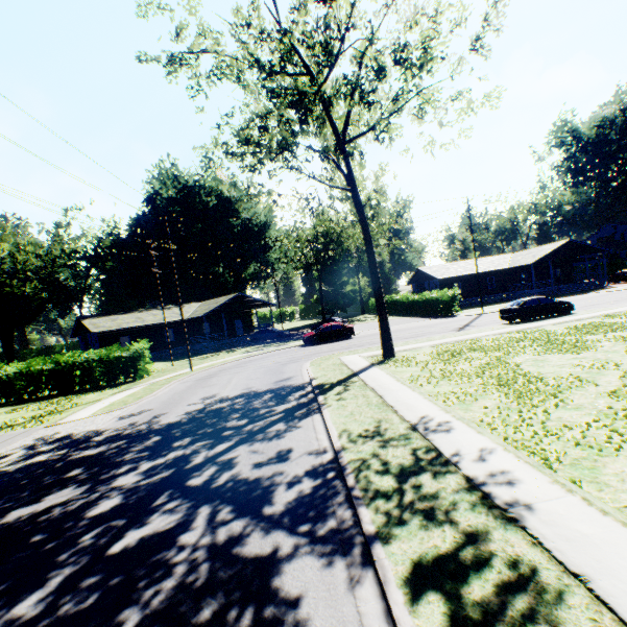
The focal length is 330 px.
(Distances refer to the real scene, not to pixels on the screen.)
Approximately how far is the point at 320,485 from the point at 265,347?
27.6 metres

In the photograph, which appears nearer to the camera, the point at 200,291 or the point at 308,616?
the point at 308,616

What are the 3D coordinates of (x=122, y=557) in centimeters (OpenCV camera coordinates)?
(-314, 403, 546)

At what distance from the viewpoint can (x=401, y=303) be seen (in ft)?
166

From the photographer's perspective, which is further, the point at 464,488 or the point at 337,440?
the point at 337,440

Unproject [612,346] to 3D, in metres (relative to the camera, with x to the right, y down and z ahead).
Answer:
(12.27, 1.39, 13.57)

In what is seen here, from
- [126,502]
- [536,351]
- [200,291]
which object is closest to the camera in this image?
[126,502]

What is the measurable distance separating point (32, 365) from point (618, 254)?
278 feet

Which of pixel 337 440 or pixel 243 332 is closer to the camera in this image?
pixel 337 440

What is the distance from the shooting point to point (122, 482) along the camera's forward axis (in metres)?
8.27

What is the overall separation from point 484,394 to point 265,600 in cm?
864

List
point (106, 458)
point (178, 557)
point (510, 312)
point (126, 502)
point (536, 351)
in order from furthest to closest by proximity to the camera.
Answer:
point (510, 312) → point (536, 351) → point (106, 458) → point (126, 502) → point (178, 557)

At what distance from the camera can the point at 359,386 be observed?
1333 cm

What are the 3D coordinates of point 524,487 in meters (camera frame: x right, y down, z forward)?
(3.47, 2.88, 5.43)

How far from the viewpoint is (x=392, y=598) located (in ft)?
12.6

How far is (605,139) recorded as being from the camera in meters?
77.9

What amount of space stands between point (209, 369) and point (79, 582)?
20.9 metres

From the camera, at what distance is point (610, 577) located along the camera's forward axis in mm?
3651

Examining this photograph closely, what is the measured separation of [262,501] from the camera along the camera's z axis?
6470 mm

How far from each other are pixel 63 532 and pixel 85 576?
1859 millimetres

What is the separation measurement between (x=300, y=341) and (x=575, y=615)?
31345 mm

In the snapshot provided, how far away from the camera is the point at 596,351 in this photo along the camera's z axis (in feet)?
43.8

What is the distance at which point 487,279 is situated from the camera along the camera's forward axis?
47.0 meters
